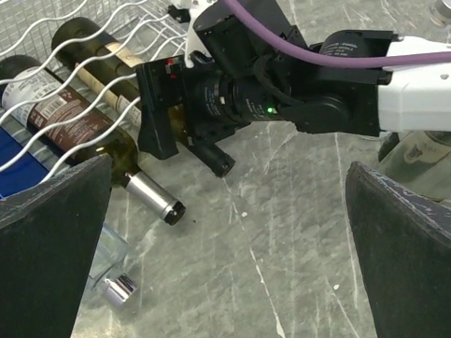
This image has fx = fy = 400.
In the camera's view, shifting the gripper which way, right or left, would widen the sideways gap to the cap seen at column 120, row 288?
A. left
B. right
B. right
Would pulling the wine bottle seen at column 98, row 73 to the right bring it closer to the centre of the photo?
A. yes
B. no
A. yes
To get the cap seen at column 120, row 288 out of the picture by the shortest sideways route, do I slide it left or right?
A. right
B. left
B. left
